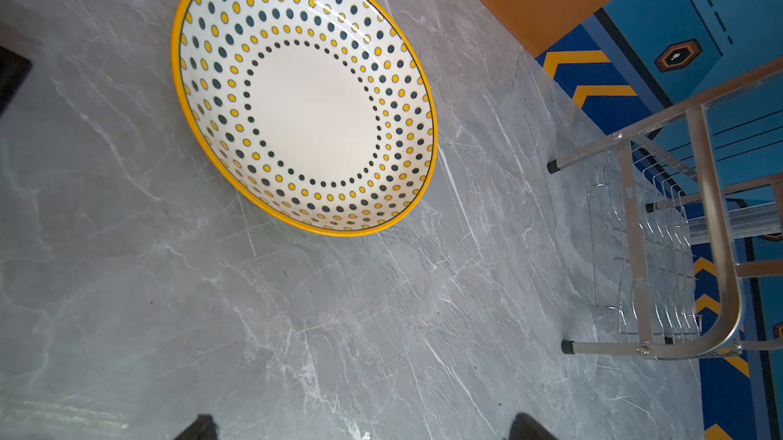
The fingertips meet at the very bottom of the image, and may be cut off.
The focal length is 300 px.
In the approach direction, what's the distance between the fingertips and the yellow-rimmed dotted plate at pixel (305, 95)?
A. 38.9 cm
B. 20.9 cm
B
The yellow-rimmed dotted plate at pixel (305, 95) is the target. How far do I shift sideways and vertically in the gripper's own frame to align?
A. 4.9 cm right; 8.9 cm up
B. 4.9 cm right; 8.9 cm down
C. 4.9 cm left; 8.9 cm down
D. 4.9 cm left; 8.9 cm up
D
